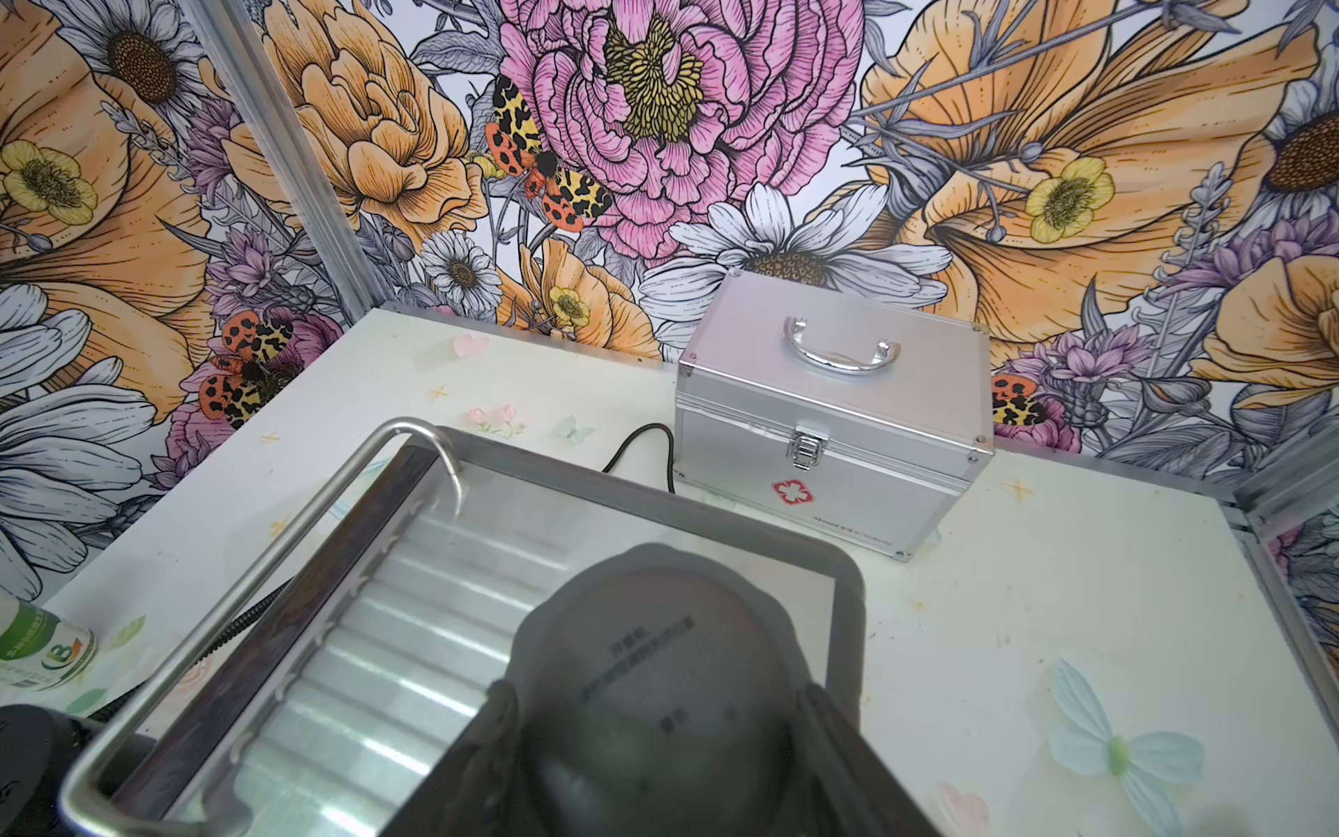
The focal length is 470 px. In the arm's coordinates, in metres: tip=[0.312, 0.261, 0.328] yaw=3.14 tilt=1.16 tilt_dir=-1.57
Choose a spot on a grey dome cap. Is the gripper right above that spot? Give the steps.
Grey dome cap: pixel (653, 653)
Spot straight below the gripper: (660, 705)
Gap right in the picture: about -0.002 m
Gap up in the picture: about 0.008 m
Picture right, in the arm's axes = (cos(yaw), sin(yaw)) = (cos(3.14), sin(3.14)) = (-1.000, 0.002)
Picture up, in the arm's axes = (-sin(yaw), cos(yaw)) = (-0.002, -1.000)
Move = gap right * picture right + gap up * picture up = -0.002 * (-1.000, 0.002) + 0.008 * (-0.002, -1.000) = (0.002, -0.008) m
Target = tip + move = (0.312, 0.261) + (0.002, -0.008) = (0.314, 0.253) m
Length of the move = sqrt(0.002^2 + (-0.008)^2) = 0.008 m
Lined up (within 0.02 m)? 0.008 < 0.02, so yes
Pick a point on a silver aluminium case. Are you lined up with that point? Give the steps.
Silver aluminium case: pixel (833, 434)
Spot straight below the gripper: (660, 705)
Gap right in the picture: about 0.145 m
Gap up in the picture: about 0.237 m
Picture right, in the arm's axes = (cos(yaw), sin(yaw)) = (cos(3.14), sin(3.14)) = (-1.000, 0.002)
Picture up, in the arm's axes = (-sin(yaw), cos(yaw)) = (-0.002, -1.000)
Move = gap right * picture right + gap up * picture up = 0.145 * (-1.000, 0.002) + 0.237 * (-0.002, -1.000) = (-0.145, -0.237) m
Target = tip + move = (0.312, 0.261) + (-0.145, -0.237) = (0.167, 0.024) m
Length of the move = sqrt((-0.145)^2 + (-0.237)^2) = 0.278 m
Lined up (within 0.02 m)? 0.278 >= 0.02, so no
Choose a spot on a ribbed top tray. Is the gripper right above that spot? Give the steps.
Ribbed top tray: pixel (405, 653)
Spot straight below the gripper: (660, 705)
Gap right in the picture: about -0.087 m
Gap up in the picture: about 0.027 m
Picture right, in the arm's axes = (cos(yaw), sin(yaw)) = (cos(3.14), sin(3.14)) = (-1.000, 0.002)
Picture up, in the arm's axes = (-sin(yaw), cos(yaw)) = (-0.002, -1.000)
Move = gap right * picture right + gap up * picture up = -0.087 * (-1.000, 0.002) + 0.027 * (-0.002, -1.000) = (0.087, -0.027) m
Target = tip + move = (0.312, 0.261) + (0.087, -0.027) = (0.399, 0.234) m
Length of the move = sqrt(0.087^2 + (-0.027)^2) = 0.091 m
Lined up (within 0.02 m)? 0.091 >= 0.02, so no
